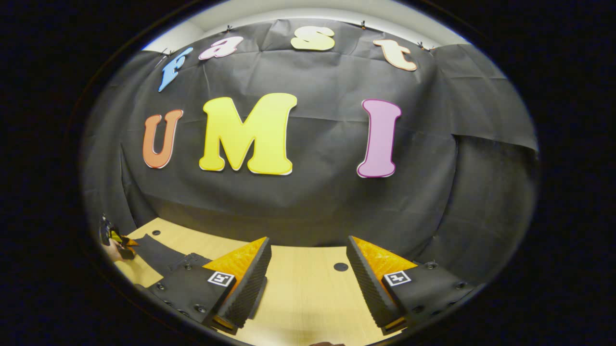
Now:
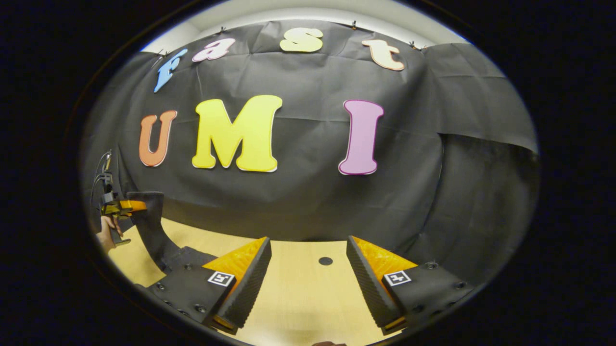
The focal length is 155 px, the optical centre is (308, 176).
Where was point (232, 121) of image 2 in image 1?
[243, 120]
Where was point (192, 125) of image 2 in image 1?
[199, 125]
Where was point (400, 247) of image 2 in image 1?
[413, 251]
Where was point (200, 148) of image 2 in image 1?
[208, 149]
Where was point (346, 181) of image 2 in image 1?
[364, 184]
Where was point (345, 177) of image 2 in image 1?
[363, 180]
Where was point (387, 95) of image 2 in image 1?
[403, 95]
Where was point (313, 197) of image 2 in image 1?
[329, 201]
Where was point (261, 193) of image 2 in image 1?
[274, 197]
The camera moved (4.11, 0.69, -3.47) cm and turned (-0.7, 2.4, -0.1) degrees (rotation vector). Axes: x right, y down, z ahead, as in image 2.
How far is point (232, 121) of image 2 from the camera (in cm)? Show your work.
Same point in image 1: (243, 120)
Lens distortion: too large to triangulate
Depth ≈ 58.2 cm
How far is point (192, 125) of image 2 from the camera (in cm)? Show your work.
Same point in image 1: (199, 125)
Lens distortion: too large to triangulate
Depth ≈ 55.5 cm
